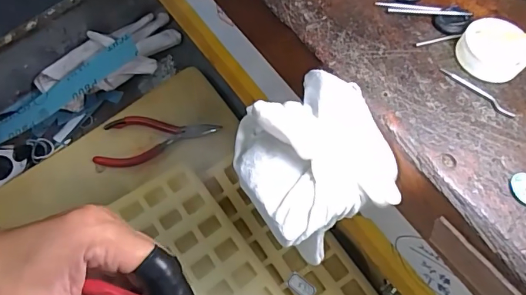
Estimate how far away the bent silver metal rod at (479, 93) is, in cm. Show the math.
Edges: (443, 68), (513, 118)
Real size ~ 4.2 cm
Apparent size = sqrt((513 - 443)**2 + (118 - 68)**2) = 86 px
Focal length ~ 450 px
Depth = focal length * real size / apparent size = 450 * 4.2 / 86 = 22.0 cm
